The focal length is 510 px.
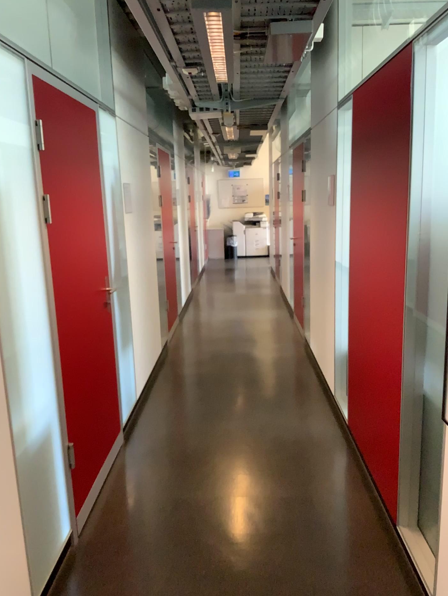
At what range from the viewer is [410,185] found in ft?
6.74

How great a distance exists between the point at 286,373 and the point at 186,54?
9.24 feet

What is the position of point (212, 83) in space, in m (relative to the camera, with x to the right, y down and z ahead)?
(-0.07, -1.38, 3.23)

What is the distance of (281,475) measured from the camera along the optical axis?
292 centimetres

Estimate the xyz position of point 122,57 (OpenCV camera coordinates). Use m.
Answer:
(-0.71, -1.68, 3.51)

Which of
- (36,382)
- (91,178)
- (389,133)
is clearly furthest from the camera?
(91,178)

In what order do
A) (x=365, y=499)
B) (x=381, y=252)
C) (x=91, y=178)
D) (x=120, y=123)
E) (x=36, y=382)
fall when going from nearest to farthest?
(x=36, y=382), (x=381, y=252), (x=365, y=499), (x=91, y=178), (x=120, y=123)

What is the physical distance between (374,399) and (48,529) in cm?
166

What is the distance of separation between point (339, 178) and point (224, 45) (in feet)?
4.72

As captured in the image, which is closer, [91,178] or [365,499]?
[365,499]

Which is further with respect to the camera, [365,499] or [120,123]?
[120,123]

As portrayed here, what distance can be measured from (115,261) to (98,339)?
0.73 m

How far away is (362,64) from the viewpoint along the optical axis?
328 centimetres

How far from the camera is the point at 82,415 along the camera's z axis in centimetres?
257

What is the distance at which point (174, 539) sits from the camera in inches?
94.8

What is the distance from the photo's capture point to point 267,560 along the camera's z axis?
226 cm

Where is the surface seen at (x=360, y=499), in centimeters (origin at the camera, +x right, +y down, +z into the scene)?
(71, 105, 266)

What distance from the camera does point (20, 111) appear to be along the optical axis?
1.84 m

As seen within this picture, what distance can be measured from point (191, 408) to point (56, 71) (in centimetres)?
254

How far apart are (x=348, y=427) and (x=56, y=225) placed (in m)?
2.27

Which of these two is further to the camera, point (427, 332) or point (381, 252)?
point (381, 252)

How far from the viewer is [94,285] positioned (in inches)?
112

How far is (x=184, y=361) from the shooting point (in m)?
4.96
